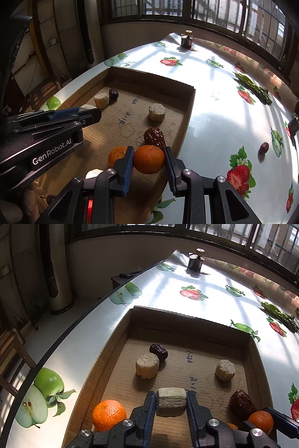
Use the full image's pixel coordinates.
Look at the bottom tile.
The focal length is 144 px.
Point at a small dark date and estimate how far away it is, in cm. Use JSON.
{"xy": [158, 351], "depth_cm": 18.3}
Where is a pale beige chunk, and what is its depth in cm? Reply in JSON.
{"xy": [171, 401], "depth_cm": 10.9}
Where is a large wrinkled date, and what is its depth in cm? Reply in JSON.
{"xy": [242, 405], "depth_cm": 14.5}
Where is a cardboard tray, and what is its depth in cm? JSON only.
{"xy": [190, 321], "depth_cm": 21.1}
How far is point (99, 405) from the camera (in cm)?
12.2
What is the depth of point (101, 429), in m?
0.107
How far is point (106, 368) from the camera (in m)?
0.159
